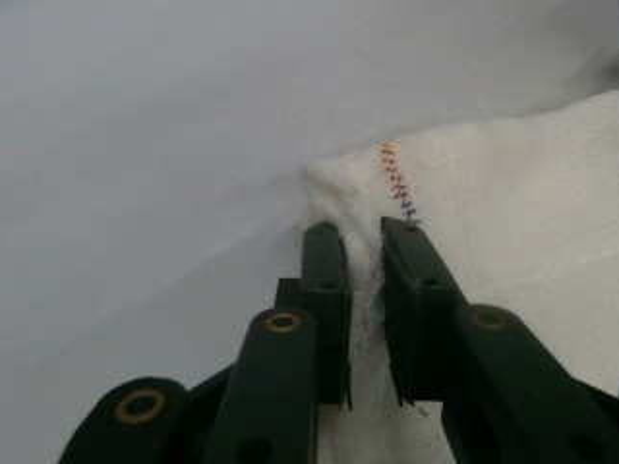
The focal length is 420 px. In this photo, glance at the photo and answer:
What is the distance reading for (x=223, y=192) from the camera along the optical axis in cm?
12.5

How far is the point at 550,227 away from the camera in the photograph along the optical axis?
10.6cm

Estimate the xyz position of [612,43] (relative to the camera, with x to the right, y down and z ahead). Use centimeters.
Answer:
(13.1, -8.2, 17.8)

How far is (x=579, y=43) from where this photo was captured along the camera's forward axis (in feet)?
0.575

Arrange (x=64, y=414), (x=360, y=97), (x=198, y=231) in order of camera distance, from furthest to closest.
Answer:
(x=360, y=97) → (x=198, y=231) → (x=64, y=414)

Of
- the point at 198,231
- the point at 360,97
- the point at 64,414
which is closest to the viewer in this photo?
the point at 64,414

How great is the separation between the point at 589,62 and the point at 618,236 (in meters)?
0.103

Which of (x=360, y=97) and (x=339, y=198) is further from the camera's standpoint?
(x=360, y=97)

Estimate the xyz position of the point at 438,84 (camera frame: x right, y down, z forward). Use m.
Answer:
(0.048, -0.055, 0.155)

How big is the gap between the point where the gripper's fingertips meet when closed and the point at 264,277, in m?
0.024

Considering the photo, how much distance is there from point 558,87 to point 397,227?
0.119 meters

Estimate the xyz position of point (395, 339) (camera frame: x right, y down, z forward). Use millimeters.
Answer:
(17, 21, 83)

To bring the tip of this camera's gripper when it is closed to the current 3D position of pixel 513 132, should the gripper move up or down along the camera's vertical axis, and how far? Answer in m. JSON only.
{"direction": "up", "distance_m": 0.033}

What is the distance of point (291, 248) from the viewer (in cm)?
12.0

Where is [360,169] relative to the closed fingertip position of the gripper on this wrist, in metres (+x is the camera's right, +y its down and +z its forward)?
(0.001, -0.022, -0.014)

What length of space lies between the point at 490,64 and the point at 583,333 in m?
0.111

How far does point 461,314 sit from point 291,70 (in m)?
0.113

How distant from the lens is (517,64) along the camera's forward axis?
0.541ft

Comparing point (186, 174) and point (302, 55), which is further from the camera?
point (302, 55)

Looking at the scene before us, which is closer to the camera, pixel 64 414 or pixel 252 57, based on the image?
pixel 64 414

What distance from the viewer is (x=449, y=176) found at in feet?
0.326

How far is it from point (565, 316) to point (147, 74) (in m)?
0.143

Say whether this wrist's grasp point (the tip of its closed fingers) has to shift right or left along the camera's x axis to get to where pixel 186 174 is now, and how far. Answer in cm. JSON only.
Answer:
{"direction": "left", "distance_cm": 4.8}

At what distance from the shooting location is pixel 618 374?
3.75 inches

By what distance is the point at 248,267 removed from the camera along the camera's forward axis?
116 mm

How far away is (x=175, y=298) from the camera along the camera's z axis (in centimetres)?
11.0

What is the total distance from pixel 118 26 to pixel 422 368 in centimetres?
15.1
